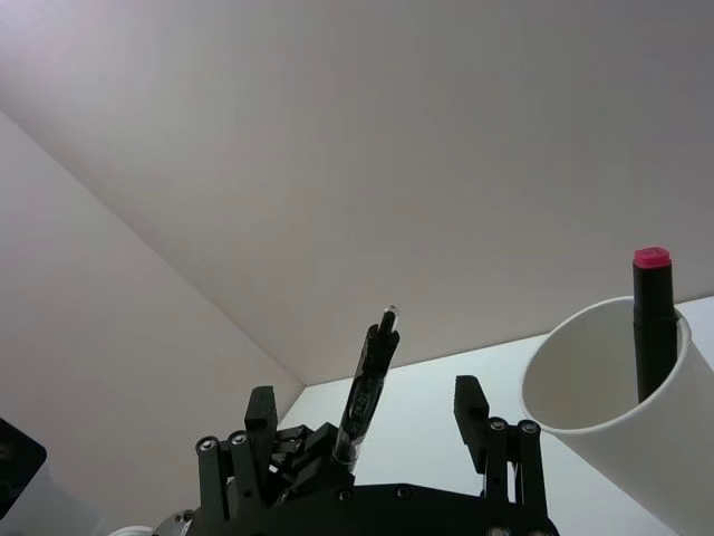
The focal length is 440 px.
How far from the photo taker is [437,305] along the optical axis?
0.515 metres

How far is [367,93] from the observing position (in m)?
0.365

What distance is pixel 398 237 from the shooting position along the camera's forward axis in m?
0.469

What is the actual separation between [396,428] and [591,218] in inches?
12.85

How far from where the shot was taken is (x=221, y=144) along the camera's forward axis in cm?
50.7

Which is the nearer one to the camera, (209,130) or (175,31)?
(175,31)

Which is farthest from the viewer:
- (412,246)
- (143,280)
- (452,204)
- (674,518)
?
(143,280)

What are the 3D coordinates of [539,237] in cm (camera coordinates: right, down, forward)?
(16.0, -2.7, 37.9)

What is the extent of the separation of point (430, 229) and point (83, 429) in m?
0.623

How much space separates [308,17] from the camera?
1.123 ft

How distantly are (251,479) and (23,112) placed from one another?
2.648 ft

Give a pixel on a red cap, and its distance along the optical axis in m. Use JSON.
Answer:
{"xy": [653, 259], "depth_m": 0.189}

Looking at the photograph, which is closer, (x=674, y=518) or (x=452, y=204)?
(x=674, y=518)

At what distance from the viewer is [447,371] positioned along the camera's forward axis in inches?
20.74

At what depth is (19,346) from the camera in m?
0.657

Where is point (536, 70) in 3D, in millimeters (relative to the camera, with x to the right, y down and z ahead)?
(120, -130, 288)

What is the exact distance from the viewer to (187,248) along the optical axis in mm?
754

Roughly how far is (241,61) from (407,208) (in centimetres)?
20.8
